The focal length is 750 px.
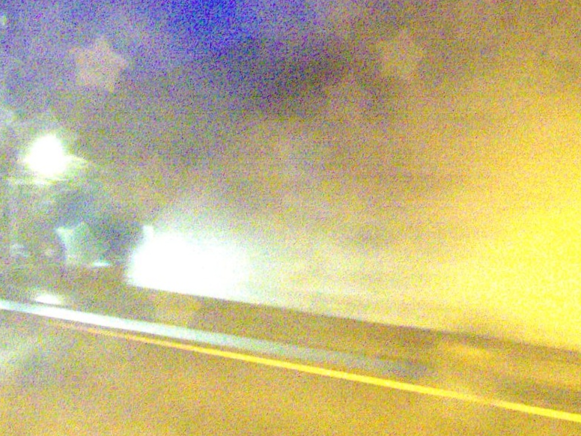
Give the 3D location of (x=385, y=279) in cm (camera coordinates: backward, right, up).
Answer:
(-871, 114, -69)

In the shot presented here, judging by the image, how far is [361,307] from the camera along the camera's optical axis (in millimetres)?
8971

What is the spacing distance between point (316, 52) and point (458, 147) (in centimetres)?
253

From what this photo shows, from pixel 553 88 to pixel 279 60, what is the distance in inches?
191

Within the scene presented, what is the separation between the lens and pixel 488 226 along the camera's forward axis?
769cm

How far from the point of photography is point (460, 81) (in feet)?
26.0

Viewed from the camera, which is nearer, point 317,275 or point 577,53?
point 577,53

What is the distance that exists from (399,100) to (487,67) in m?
1.29

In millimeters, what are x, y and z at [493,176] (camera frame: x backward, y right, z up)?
(-7694, 2135, 422)

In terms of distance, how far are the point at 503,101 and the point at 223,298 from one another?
5365 mm

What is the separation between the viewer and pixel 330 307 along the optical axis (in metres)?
9.38

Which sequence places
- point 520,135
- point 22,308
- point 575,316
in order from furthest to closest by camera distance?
point 22,308
point 520,135
point 575,316

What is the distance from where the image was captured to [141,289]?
12980mm

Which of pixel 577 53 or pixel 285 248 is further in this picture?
pixel 285 248

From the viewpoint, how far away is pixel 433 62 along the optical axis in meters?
8.18

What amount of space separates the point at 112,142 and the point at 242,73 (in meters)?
40.8

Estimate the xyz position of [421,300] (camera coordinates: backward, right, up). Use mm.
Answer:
(-8279, 1484, -890)

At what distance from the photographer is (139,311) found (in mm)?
13143

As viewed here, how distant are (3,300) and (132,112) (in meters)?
39.6

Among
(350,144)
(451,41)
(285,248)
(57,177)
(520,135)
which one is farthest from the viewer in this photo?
(57,177)

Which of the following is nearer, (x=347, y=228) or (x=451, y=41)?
(x=451, y=41)

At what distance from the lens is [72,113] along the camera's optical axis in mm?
51037

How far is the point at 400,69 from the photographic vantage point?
852 centimetres
